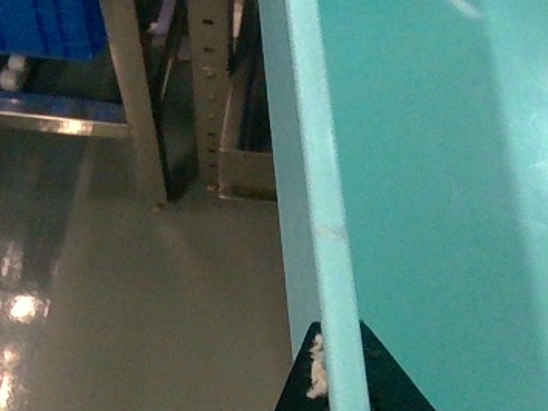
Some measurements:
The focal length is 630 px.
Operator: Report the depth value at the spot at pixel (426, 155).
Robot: ~6.8 inches
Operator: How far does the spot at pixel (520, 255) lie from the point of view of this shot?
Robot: ~6.7 inches
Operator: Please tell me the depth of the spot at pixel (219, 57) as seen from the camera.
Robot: ~31.0 inches
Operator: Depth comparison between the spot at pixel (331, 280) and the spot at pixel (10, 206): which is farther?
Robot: the spot at pixel (10, 206)
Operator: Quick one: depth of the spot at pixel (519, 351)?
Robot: ~6.5 inches
